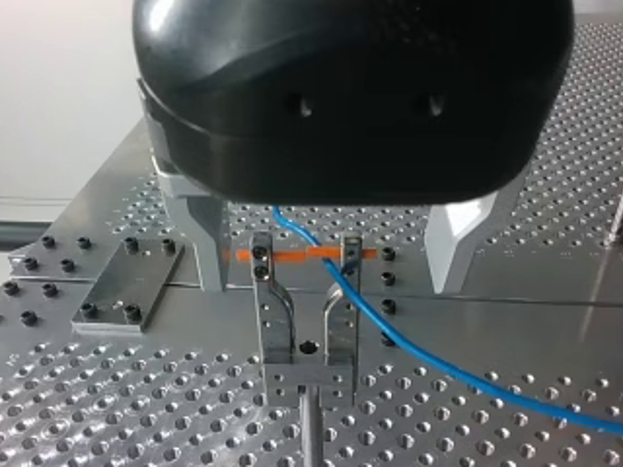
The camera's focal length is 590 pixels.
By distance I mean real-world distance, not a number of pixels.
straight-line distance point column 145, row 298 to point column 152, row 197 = 153 millimeters.
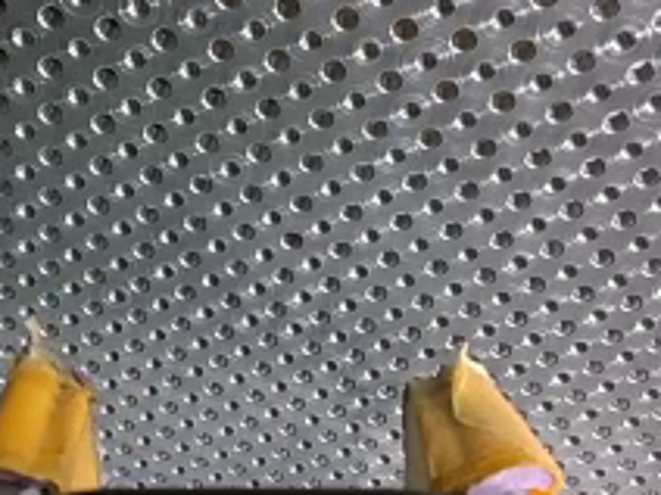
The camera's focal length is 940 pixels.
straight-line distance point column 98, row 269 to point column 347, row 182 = 120 millimeters.
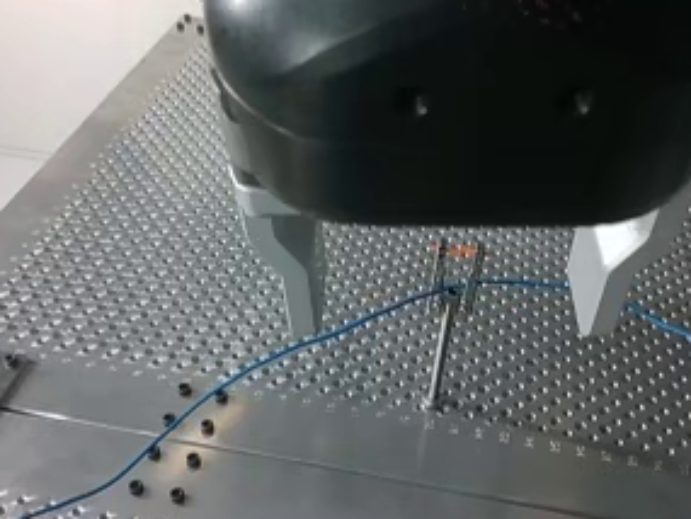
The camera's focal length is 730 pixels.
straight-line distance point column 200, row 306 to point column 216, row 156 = 243 millimeters.
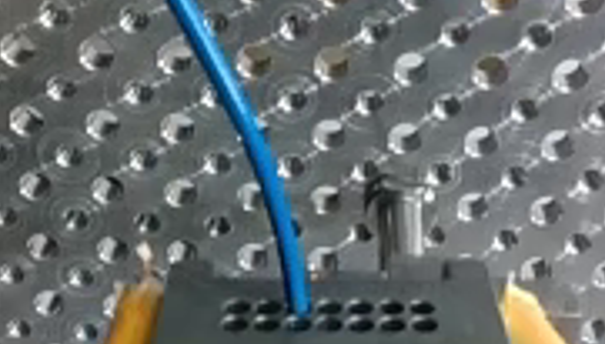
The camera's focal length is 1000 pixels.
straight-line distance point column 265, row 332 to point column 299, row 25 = 150 millimeters.
